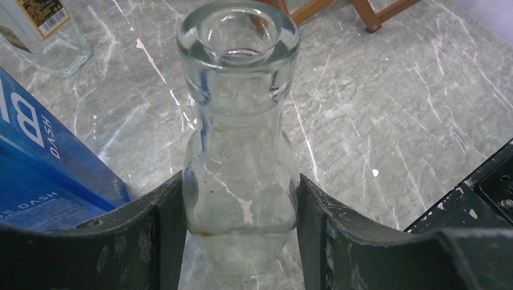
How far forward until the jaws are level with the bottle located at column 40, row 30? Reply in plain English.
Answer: 20.1 centimetres forward.
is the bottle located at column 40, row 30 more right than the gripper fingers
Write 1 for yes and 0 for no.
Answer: 0
